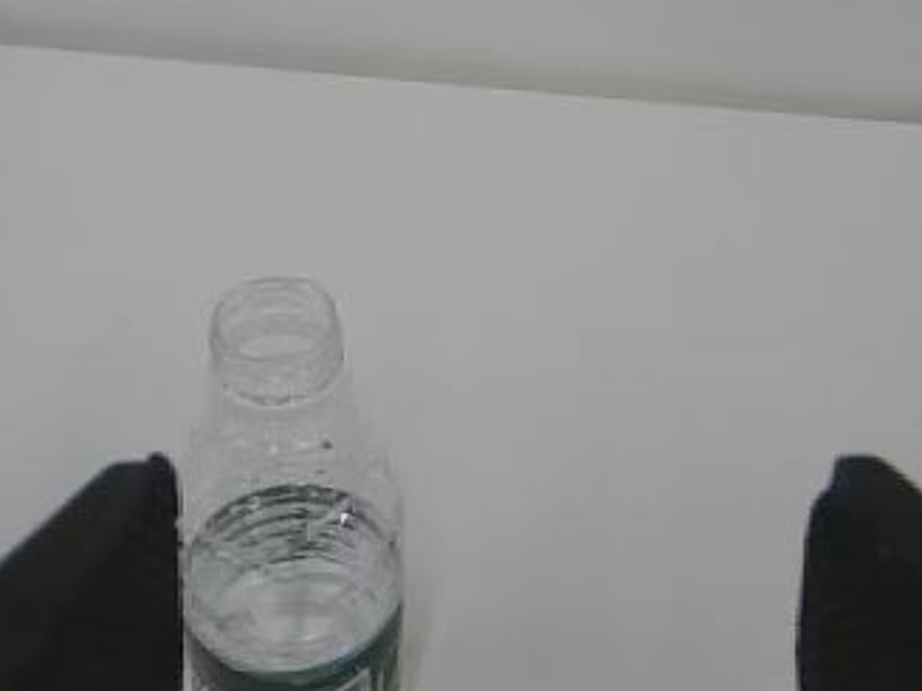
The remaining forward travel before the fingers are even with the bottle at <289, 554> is seventeen centimetres.
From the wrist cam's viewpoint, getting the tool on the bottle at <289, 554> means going down.
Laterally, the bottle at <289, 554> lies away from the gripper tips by four centimetres to the left.
